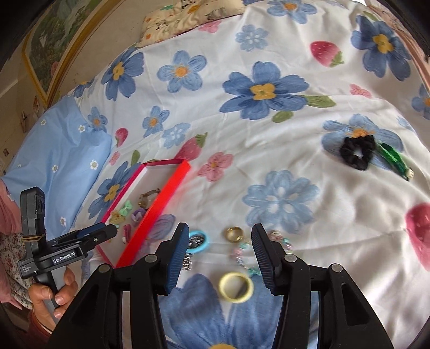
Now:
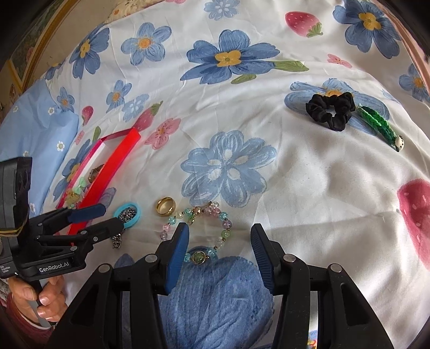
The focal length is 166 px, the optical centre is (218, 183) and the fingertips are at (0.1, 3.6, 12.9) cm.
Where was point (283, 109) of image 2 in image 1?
[322, 151]
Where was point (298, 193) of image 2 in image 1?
[335, 222]
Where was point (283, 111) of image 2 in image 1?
[321, 153]
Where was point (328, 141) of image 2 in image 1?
[356, 180]
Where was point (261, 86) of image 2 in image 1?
[300, 125]
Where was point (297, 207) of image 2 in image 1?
[335, 232]
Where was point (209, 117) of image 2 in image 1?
[260, 156]
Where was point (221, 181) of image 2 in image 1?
[280, 214]
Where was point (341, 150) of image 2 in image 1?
[365, 187]
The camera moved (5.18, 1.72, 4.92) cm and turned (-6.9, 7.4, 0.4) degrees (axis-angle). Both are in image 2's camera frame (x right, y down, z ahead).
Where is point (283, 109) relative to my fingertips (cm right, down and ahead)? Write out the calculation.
Same point in image 1: (322, 151)
Lens distortion: too large to triangulate
Depth ≈ 19.2 cm
Right of the camera ≈ 8.7 cm
Down from the camera ≈ -9.9 cm
From the fingertips = (right, down, depth) - fingertips = (8.7, -9.9, 19.2) - (0.1, 3.6, 12.9) = (8.6, -13.5, 6.3) cm
Between the fingers? no
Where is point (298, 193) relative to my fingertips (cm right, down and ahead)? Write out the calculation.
Same point in image 1: (335, 222)
Lens distortion: too large to triangulate
Depth ≈ 13.4 cm
Right of the camera ≈ 7.0 cm
Down from the camera ≈ 0.8 cm
From the fingertips = (right, down, depth) - fingertips = (7.0, 0.8, 13.4) - (0.1, 3.6, 12.9) = (6.9, -2.8, 0.5) cm
Between the fingers? no
